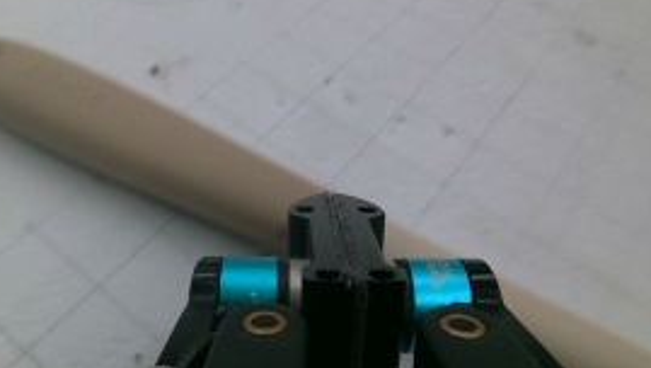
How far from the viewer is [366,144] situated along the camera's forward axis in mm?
151

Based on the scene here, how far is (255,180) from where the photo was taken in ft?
0.346

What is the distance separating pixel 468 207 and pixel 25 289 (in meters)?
0.111

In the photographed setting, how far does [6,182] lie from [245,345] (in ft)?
0.329

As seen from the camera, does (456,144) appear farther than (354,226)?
Yes

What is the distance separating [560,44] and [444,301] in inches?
5.71

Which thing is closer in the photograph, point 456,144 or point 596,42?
point 456,144

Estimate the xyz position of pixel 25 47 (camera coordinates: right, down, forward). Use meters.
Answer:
(-0.082, -0.037, 0.138)

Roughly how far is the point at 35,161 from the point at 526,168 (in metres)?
0.134

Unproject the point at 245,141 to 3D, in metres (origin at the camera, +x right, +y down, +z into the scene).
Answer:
(-0.022, -0.012, 0.146)

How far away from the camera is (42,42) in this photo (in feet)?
0.526

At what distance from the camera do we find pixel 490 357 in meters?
0.062

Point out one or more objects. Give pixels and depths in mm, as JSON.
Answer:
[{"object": "spoon", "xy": [134, 136], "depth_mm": 110}]

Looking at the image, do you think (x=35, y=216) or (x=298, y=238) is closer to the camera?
(x=298, y=238)

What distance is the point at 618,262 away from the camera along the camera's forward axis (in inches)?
5.41

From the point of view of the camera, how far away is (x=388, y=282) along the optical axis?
0.072m

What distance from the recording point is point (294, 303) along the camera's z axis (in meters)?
0.075

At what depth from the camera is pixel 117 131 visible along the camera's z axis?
11.2 cm
